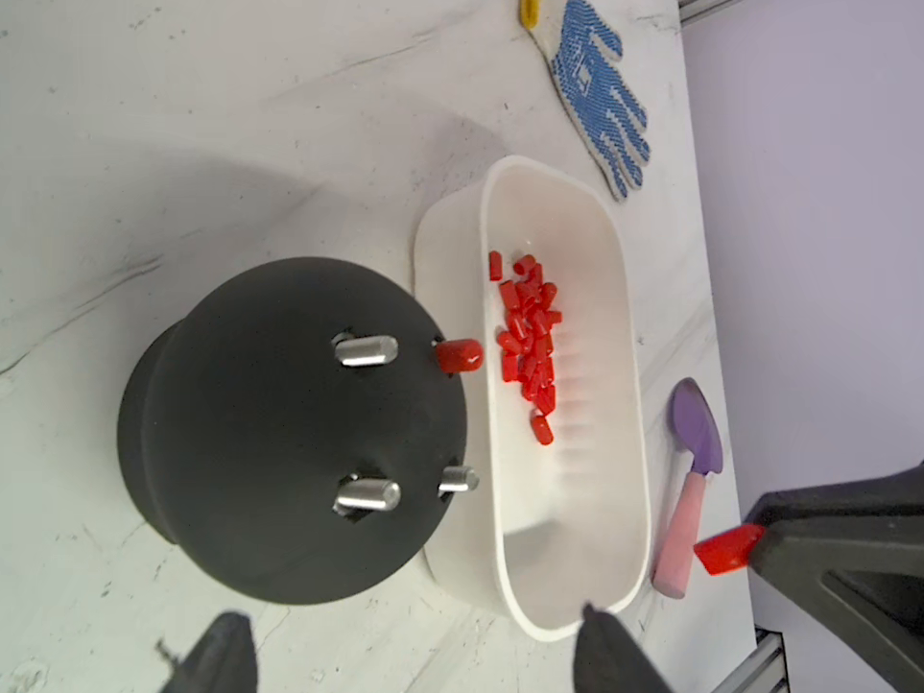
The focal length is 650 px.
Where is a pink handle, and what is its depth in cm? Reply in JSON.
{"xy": [694, 500], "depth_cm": 57.2}
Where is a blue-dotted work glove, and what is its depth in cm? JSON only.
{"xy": [579, 44], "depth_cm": 58.0}
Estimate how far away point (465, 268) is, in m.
0.344
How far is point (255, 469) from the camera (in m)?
0.192
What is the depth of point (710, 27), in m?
0.840
